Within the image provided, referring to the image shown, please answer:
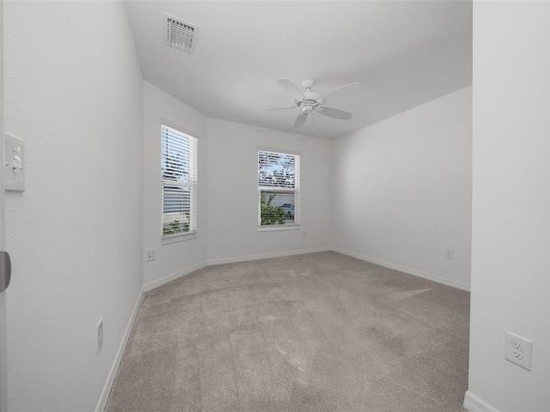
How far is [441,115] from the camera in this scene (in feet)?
9.88

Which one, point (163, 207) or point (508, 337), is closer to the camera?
point (508, 337)

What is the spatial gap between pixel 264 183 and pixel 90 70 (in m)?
3.42

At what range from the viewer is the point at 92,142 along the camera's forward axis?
1.16 metres

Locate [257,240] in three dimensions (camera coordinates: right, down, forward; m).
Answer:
(-0.32, 0.66, 4.35)

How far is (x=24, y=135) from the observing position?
2.26 feet

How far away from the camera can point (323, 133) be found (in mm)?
4594

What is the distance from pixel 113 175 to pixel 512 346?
2372 millimetres

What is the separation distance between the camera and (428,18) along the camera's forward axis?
1.69 meters

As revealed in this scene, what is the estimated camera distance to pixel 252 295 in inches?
105

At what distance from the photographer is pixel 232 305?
239cm

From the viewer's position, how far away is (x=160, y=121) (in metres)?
3.00

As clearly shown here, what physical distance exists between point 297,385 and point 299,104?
8.84ft

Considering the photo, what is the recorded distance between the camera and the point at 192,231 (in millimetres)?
3550

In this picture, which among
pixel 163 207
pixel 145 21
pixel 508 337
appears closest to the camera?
pixel 508 337

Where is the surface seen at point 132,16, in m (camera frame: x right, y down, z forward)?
(-1.13, -1.51, 1.85)

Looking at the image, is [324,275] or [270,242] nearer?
[324,275]

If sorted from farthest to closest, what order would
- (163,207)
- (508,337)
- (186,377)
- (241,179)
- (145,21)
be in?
(241,179), (163,207), (145,21), (186,377), (508,337)

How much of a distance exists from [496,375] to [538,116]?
4.04ft

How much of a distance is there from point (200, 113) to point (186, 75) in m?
1.11

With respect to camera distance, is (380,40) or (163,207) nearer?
(380,40)

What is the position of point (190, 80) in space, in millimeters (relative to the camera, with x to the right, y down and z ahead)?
(-996, -1491, 2717)

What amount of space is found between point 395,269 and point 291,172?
266 centimetres
